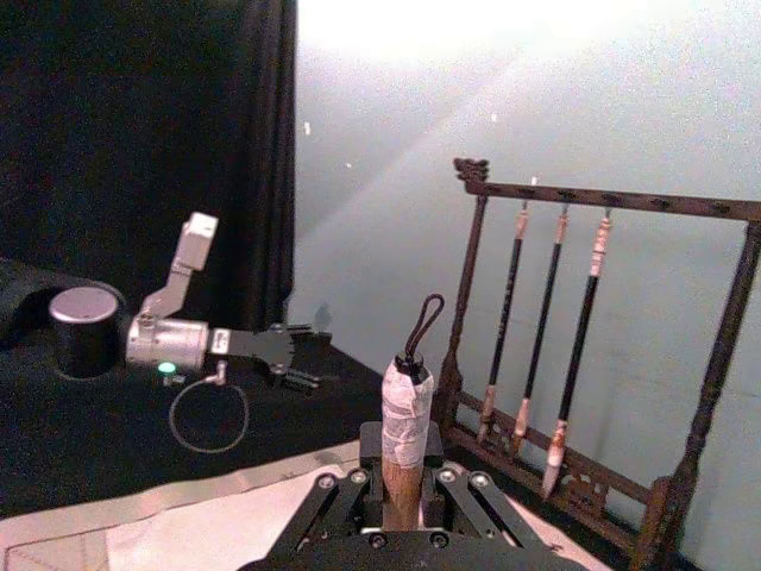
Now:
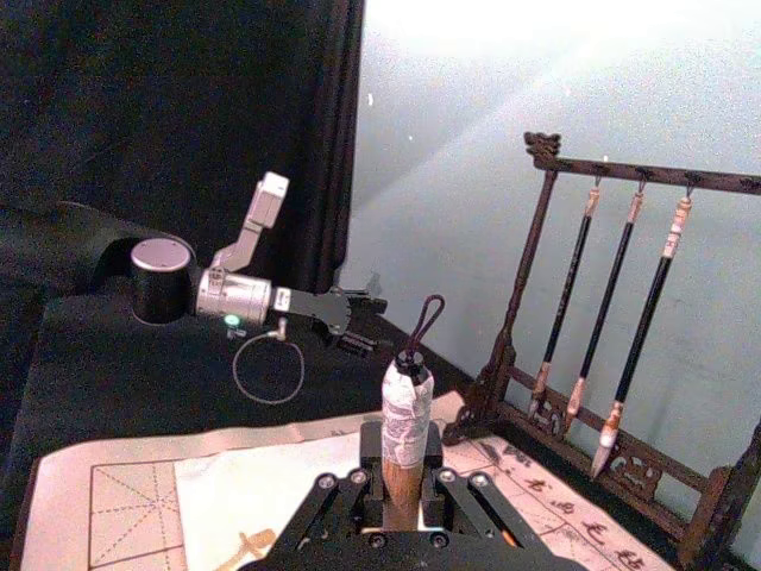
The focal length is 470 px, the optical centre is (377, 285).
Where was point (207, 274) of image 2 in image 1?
[136, 321]
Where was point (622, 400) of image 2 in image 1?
[565, 418]
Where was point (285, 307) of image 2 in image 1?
[224, 349]
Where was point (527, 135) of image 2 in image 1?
[456, 161]
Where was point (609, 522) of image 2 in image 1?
[565, 541]
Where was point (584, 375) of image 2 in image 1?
[528, 395]
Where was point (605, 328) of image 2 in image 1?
[547, 345]
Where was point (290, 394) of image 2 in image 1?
[234, 440]
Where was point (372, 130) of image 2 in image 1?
[311, 158]
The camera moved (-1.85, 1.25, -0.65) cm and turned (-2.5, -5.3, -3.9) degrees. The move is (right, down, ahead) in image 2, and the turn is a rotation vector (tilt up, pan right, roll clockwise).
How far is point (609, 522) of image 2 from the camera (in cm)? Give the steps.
Match in image 1: (565, 541)
Lens distortion: small
Corrected for the turn = (565, 541) rotated by (2.5, 5.3, 3.9) degrees = (594, 538)
Disparity in y = 538 − 522 = 16 px
Pixels from centre = 538 − 285 = 253 px
Depth = (focal length × move down − pixels from centre × move ahead) ÷ disparity = (470 × 1.25 − 253 × (-0.65)) ÷ 16 = (587.5 − (-164.45)) ÷ 16 = 751.95 ÷ 16 = 47.0 cm
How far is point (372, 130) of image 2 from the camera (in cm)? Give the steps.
Match in image 1: (311, 158)
Lens distortion: small
Corrected for the turn = (311, 158) rotated by (2.5, 5.3, 3.9) degrees = (364, 134)
Disparity in x = 364 − 372 = -8 px, too small to triangulate
Depth ≈ 105.4 cm
